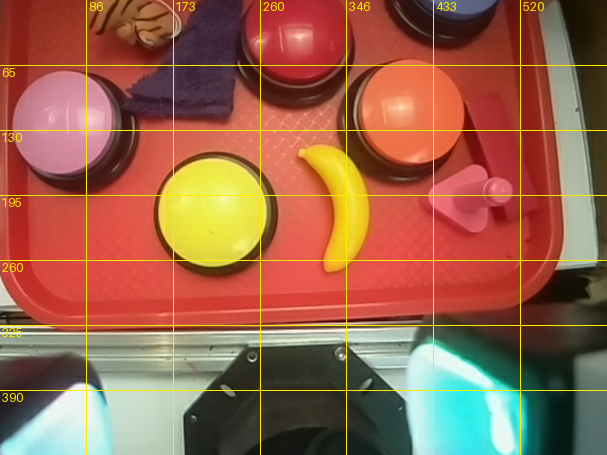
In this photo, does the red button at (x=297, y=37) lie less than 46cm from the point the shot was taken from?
Yes

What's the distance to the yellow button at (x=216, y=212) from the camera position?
25.3cm

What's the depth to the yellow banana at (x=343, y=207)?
28.0cm

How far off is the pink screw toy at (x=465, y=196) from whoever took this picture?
29.1cm

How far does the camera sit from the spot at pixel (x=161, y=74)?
27.1cm

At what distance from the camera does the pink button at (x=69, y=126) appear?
24.7cm

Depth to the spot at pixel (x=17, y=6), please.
27.0cm

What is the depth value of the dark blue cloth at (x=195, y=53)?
27.4cm

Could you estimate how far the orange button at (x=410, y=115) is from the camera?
27.2cm

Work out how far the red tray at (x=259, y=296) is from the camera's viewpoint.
28.6cm

